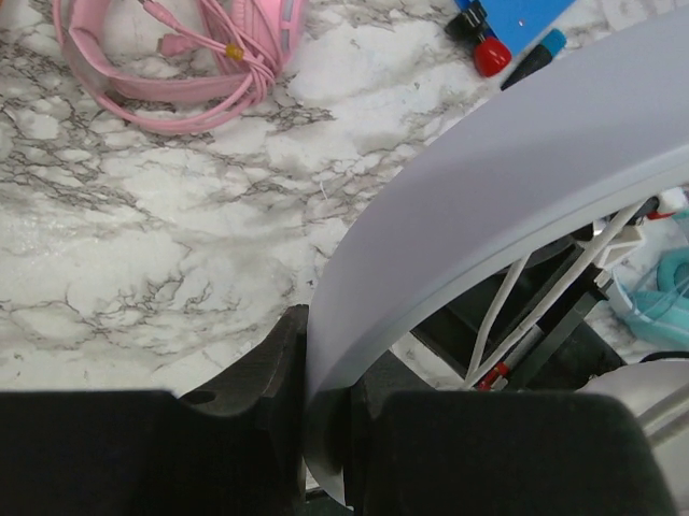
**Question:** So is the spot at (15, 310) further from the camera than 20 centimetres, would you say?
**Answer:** Yes

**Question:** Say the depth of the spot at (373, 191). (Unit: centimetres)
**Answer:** 44.5 centimetres

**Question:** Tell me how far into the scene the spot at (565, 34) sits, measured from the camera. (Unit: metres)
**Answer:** 0.524 metres

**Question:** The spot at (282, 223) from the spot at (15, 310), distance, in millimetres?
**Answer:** 236 millimetres

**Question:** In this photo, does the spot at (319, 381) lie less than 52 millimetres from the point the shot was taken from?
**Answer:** No

